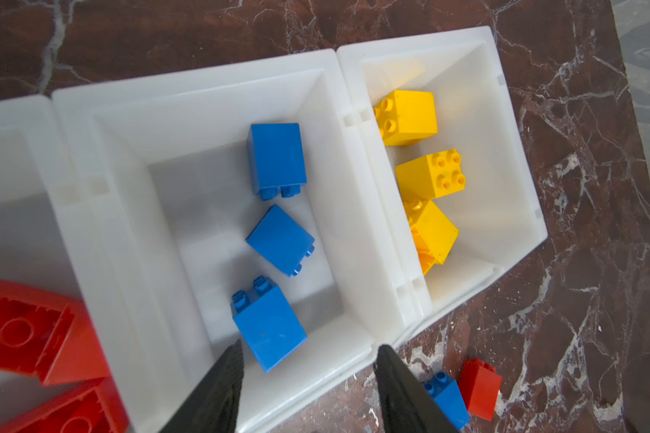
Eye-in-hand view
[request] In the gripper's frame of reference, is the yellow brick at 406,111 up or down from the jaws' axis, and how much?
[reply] 65 millimetres up
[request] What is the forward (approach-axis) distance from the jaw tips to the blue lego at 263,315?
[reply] 49 millimetres
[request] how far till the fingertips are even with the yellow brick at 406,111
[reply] 148 millimetres
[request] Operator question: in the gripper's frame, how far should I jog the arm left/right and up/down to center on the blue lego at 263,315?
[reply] 27 millimetres left, then 32 millimetres down
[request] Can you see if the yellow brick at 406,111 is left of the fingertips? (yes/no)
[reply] no
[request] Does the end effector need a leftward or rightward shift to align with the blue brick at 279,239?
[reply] left
